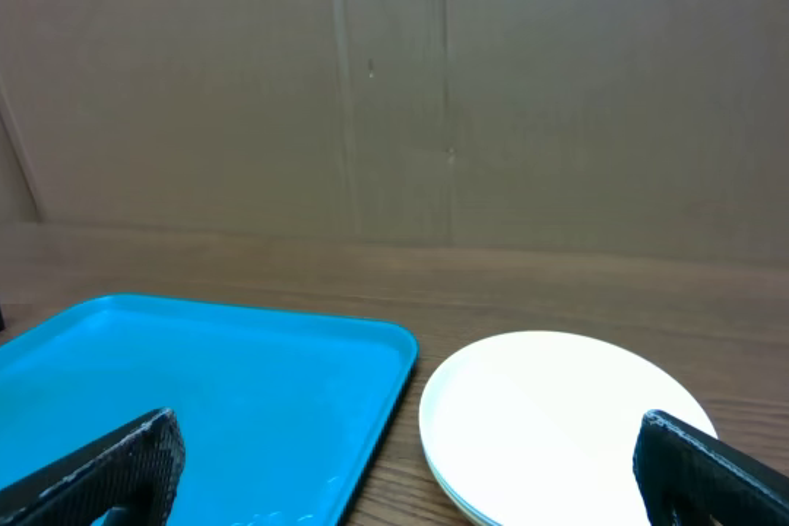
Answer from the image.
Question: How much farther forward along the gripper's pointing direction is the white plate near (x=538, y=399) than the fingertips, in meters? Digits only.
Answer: 0.207

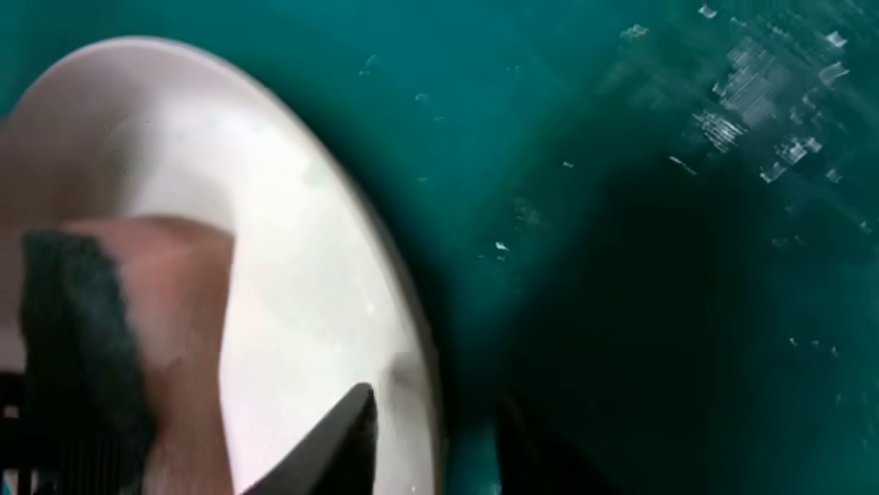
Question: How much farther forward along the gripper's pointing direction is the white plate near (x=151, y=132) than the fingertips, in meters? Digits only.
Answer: 0.061

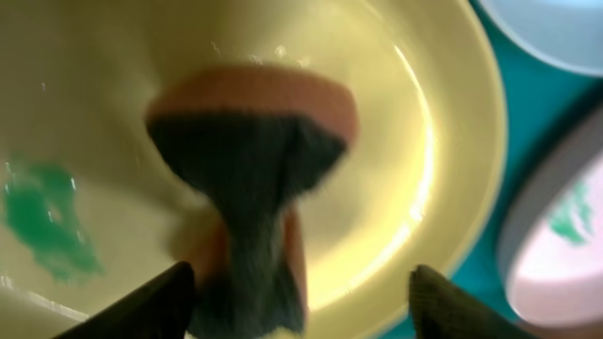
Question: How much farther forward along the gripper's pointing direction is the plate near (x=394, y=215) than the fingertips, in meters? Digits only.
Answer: 0.038

